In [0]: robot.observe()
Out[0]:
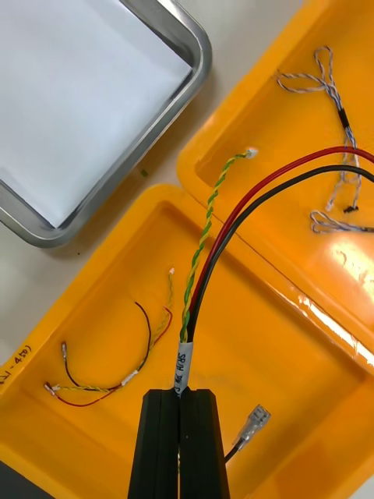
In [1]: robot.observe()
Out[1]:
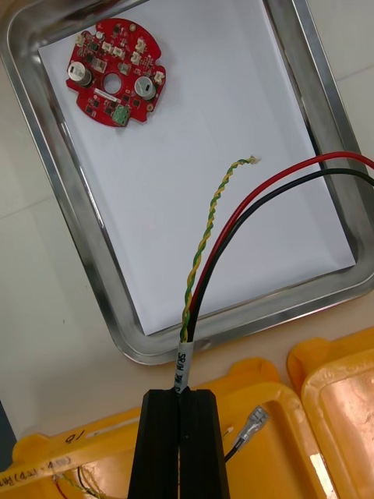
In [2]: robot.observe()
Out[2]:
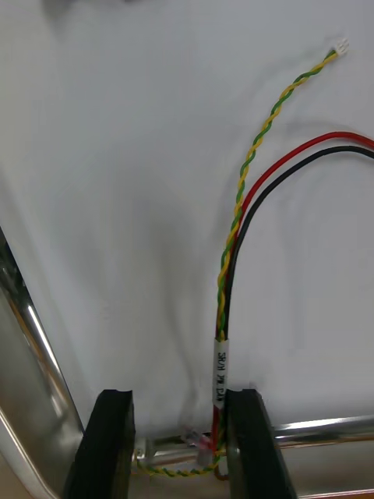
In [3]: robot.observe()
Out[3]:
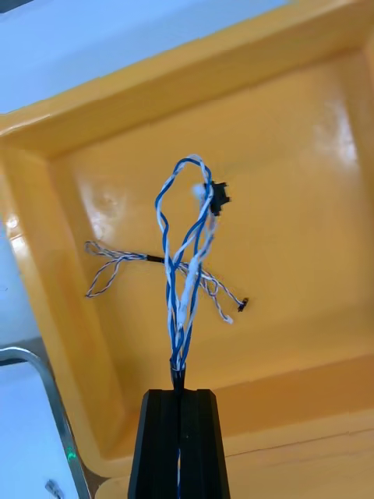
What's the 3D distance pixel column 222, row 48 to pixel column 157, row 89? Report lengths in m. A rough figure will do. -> 0.06 m
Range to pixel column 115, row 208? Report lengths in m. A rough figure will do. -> 0.30 m
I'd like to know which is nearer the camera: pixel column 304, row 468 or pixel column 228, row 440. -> pixel column 228, row 440
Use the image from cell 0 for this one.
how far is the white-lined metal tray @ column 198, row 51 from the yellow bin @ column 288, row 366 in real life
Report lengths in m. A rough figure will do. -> 0.34 m
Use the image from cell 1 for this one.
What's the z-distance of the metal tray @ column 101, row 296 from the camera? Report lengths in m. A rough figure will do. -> 0.28 m
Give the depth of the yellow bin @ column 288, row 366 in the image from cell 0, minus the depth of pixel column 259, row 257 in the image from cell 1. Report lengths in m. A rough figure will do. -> 0.06 m
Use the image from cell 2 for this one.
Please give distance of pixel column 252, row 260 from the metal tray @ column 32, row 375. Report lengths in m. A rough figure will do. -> 0.11 m
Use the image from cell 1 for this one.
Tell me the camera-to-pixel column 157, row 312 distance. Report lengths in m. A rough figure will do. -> 0.31 m
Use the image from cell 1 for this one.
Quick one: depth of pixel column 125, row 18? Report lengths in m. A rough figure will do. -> 0.29 m
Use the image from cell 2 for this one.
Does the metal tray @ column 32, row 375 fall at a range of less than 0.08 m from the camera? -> no
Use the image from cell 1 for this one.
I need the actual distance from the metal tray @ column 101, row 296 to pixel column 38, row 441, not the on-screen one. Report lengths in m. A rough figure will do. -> 0.18 m
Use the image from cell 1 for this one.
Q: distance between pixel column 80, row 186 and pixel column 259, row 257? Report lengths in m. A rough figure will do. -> 0.18 m
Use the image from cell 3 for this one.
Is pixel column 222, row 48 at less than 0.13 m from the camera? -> no
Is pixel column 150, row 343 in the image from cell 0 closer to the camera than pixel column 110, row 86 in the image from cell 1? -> no
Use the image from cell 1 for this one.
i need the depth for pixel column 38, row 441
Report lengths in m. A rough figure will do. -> 0.32 m
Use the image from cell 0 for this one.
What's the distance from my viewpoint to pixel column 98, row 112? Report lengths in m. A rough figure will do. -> 0.31 m
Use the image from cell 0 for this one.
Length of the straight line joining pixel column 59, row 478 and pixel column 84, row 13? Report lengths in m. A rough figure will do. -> 0.46 m
